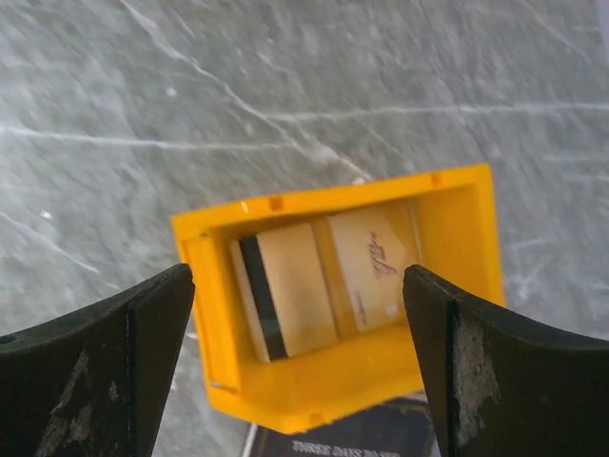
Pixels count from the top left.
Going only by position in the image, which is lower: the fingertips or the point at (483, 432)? The point at (483, 432)
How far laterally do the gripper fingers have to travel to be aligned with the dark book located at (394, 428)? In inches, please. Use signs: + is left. -2.6
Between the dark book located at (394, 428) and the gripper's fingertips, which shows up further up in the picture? The gripper's fingertips
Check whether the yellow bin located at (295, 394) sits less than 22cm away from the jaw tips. Yes
